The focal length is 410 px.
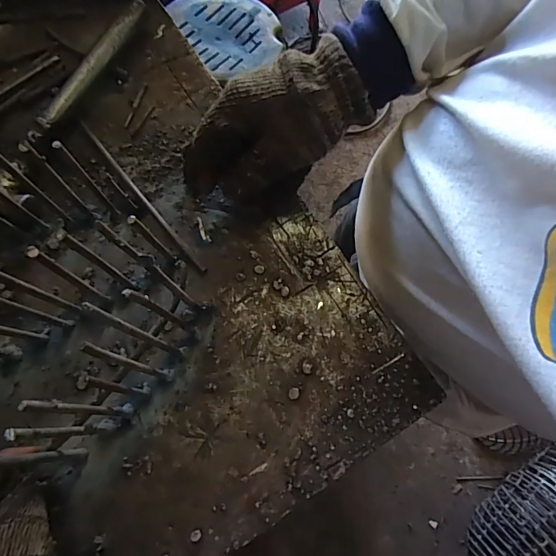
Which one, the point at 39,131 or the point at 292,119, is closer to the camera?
the point at 292,119

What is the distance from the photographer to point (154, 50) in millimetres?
409

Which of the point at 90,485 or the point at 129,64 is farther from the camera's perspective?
the point at 129,64

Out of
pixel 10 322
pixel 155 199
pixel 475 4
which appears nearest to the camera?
pixel 475 4

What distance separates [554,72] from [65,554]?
39.8 centimetres

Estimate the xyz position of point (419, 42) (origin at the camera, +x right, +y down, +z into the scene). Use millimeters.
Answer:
(95, -158, 278)

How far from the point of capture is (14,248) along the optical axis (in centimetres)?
34.1

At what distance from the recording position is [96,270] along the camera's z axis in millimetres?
339

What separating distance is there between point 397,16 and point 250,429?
0.30m

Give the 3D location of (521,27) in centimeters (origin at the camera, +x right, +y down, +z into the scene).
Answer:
(14.5, -14.9, 24.7)

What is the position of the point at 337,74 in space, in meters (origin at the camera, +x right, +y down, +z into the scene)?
(0.042, -0.141, 0.287)

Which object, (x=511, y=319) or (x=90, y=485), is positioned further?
(x=90, y=485)

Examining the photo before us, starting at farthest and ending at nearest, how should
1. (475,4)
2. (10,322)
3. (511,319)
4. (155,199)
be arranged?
(155,199)
(10,322)
(475,4)
(511,319)

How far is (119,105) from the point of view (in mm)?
389

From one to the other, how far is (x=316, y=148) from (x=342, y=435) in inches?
8.17

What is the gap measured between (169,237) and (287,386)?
0.502 feet

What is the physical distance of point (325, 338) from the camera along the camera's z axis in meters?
0.32

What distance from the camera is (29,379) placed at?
1.016ft

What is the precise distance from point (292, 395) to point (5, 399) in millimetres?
210

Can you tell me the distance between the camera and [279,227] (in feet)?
1.15

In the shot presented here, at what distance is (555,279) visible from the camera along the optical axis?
182mm

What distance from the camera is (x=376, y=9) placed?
0.924 ft

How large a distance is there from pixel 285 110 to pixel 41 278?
0.769 ft
